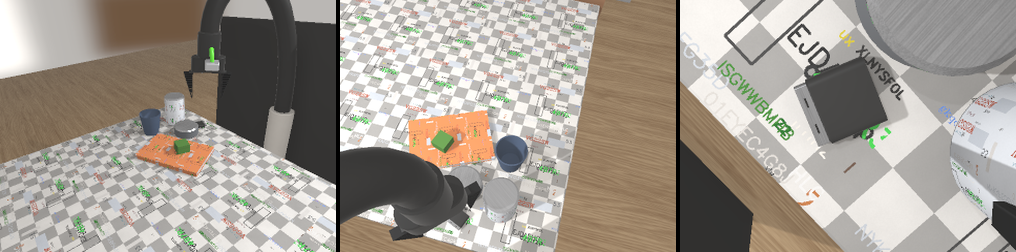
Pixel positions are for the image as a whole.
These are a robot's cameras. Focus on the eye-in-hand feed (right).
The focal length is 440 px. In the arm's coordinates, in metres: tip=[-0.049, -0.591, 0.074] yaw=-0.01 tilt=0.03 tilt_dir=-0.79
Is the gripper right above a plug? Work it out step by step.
Plug: at (840, 101)
Spot straight below the gripper: (800, 126)
Gap right in the picture ~ 0.020 m
Gap up in the picture ~ 0.016 m
Picture right, in the arm's axes = (cos(yaw), sin(yaw)) = (cos(-0.01), sin(-0.01)) = (1.000, -0.010)
Picture up, in the arm's axes = (-sin(yaw), cos(yaw)) = (0.010, 1.000)
Move = gap right * picture right + gap up * picture up = 0.020 * (1.000, -0.010) + 0.016 * (0.010, 1.000) = (0.020, 0.016) m
Target = tip + move = (-0.049, -0.591) + (0.020, 0.016) = (-0.029, -0.575) m
Distance to move = sqrt(0.020**2 + 0.016**2) = 0.026 m
Lined up (within 0.02 m)? 0.026 >= 0.02, so no
